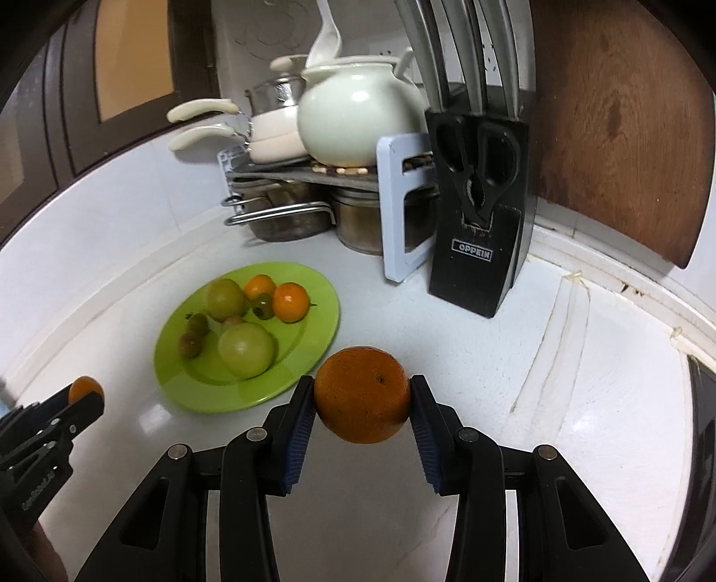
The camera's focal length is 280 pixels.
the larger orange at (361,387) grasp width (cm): 4
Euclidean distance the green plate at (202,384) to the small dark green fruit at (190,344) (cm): 5
